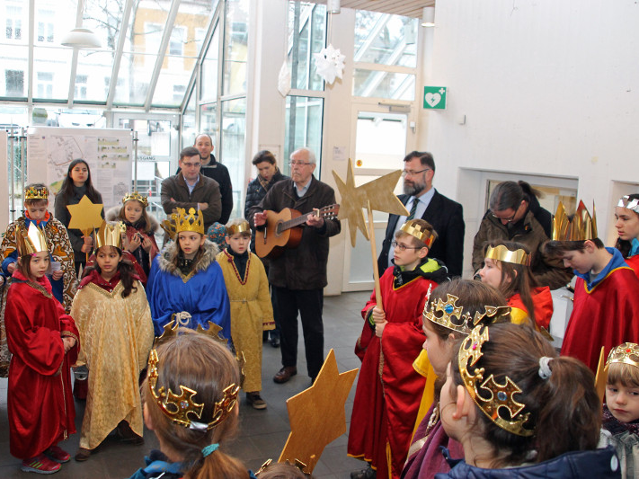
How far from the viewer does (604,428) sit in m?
2.24

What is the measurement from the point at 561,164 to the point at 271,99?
139 inches

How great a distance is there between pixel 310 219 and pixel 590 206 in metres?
2.41

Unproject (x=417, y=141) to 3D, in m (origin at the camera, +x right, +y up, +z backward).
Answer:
(1.33, 1.33, -8.16)

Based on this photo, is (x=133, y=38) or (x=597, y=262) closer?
(x=597, y=262)

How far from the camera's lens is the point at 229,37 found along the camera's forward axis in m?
8.62

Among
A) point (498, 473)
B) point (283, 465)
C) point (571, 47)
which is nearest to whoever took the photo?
point (498, 473)

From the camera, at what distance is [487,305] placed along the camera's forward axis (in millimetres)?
2128

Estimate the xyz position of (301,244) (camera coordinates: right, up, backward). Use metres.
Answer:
(-0.14, -0.04, -4.73)

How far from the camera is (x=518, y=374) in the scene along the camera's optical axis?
49.9 inches

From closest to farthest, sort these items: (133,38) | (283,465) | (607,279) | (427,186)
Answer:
(283,465) < (607,279) < (427,186) < (133,38)

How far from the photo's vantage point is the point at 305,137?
7611 millimetres

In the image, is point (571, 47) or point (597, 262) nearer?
point (597, 262)

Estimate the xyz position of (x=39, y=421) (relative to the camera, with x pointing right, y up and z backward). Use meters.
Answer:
(-1.60, -1.04, -3.38)

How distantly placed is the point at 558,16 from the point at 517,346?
476cm

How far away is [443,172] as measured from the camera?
6550mm

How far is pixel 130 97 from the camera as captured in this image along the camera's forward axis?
10106 millimetres

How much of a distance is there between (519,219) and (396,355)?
6.10 ft

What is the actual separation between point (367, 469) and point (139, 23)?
7863 millimetres

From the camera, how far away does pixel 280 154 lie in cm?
743

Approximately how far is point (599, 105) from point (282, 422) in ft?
11.5

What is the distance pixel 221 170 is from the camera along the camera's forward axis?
652 cm

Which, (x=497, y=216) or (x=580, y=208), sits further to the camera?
(x=497, y=216)
